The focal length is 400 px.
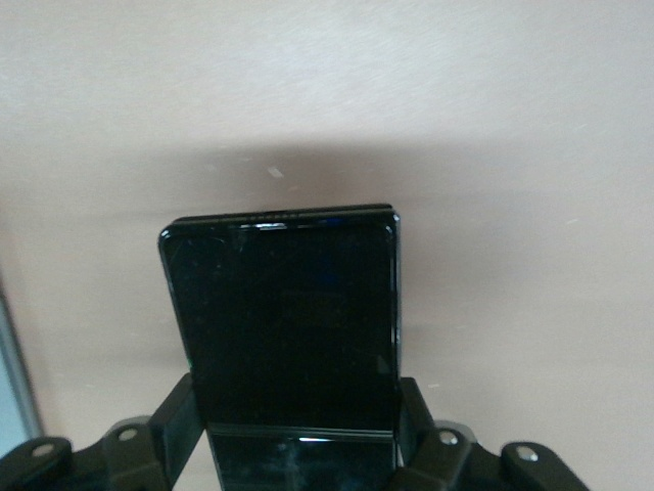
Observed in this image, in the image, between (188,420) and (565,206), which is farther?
(565,206)

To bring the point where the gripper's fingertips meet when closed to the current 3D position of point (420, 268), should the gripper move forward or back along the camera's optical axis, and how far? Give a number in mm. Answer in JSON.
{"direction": "forward", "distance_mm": 26}

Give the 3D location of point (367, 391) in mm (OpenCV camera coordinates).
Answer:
(13, 49, 135)

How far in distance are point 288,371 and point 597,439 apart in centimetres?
19.2

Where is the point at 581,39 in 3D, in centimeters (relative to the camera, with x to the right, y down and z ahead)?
(10.2, -8.4, 15.8)

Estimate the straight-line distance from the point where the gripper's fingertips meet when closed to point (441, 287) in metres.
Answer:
0.082

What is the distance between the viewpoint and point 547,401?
21.0 cm

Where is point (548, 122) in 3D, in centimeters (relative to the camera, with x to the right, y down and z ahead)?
(9.4, -5.3, 16.8)

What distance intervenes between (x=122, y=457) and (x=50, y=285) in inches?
5.34

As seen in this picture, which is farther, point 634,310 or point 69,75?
point 634,310

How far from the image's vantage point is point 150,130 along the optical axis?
6.89 inches

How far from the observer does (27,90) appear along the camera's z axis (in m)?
0.172

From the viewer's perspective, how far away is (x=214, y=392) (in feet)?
0.457

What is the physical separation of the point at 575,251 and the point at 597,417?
0.324ft

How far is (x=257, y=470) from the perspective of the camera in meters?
0.151

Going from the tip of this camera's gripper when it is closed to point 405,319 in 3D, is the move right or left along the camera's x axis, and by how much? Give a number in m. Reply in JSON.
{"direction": "right", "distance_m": 0.049}

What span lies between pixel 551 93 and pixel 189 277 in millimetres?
161

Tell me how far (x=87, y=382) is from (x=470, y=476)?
0.204 m

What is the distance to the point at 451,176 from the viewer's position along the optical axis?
176mm

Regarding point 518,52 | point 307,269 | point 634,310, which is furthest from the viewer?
point 634,310

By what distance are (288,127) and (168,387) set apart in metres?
0.152

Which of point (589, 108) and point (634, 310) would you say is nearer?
point (589, 108)

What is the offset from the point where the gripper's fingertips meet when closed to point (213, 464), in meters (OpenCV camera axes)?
(-0.057, 0.067, 0.065)

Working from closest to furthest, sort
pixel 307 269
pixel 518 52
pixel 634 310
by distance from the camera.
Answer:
pixel 307 269
pixel 518 52
pixel 634 310

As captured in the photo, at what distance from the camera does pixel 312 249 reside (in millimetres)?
118

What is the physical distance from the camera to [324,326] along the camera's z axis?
0.418 feet

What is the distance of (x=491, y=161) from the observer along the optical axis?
174mm
